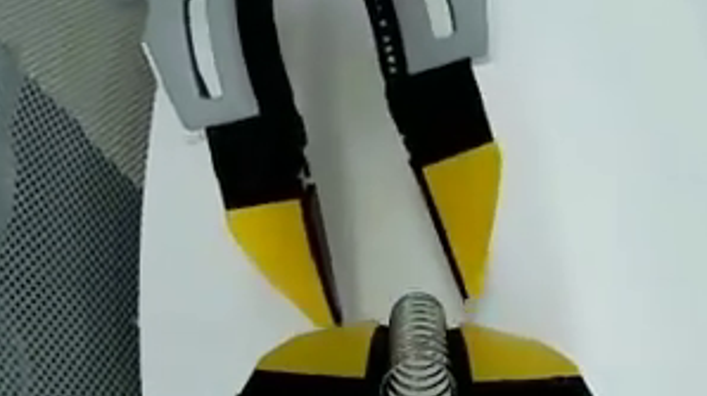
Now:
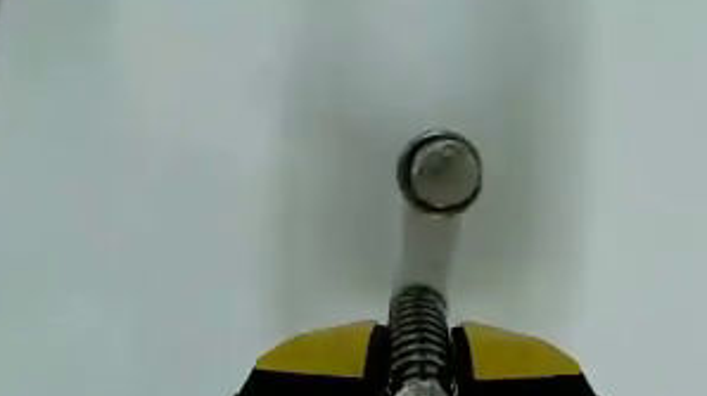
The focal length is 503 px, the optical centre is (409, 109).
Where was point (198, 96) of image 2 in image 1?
[610, 156]
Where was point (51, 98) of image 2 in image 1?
hidden
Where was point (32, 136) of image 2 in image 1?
hidden
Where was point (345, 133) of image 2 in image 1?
out of view
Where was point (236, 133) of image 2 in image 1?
[645, 176]
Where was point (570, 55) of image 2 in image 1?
out of view
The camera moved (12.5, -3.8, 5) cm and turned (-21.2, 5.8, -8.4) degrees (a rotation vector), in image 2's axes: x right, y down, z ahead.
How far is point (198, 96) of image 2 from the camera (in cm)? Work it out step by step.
Match in image 1: (610, 156)
Lens distortion: too large to triangulate
Depth ≈ 14.1 cm
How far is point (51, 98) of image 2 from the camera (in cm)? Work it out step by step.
Match in image 1: hidden, so can't triangulate
Depth ≈ 14.1 cm
